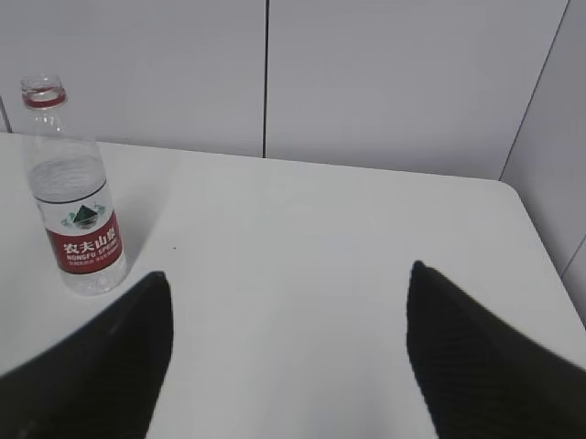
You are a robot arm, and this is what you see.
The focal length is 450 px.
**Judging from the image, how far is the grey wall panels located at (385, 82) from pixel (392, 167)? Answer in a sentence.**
Measured point to point, the grey wall panels located at (385, 82) and pixel (392, 167) are 150mm apart.

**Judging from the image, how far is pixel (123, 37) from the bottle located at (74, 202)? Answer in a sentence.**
Measured point to point, pixel (123, 37) and the bottle located at (74, 202) are 326mm apart.

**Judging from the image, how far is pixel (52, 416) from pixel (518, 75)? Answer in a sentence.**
Measured point to point, pixel (52, 416) and pixel (518, 75) are 701mm apart.

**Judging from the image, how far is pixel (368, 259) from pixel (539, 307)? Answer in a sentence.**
Measured point to point, pixel (368, 259) and pixel (539, 307) are 192mm apart.

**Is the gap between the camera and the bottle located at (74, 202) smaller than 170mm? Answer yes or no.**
No

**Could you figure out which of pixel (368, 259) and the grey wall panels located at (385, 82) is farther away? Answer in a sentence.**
Between pixel (368, 259) and the grey wall panels located at (385, 82), the more distant from the lens is the grey wall panels located at (385, 82).

